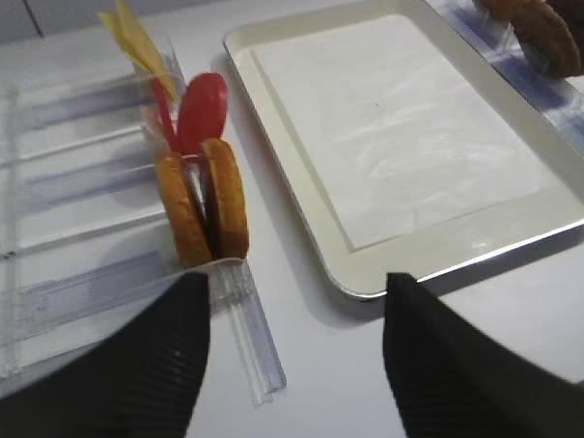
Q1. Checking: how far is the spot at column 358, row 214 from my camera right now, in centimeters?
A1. 41.1 cm

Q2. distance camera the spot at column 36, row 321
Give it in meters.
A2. 0.362 m

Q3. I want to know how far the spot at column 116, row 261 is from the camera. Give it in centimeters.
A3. 39.0 cm

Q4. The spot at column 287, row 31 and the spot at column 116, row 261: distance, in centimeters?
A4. 33.8 cm

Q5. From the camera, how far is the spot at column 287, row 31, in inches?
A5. 22.0 in

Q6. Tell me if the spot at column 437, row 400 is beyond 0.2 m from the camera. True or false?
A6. false

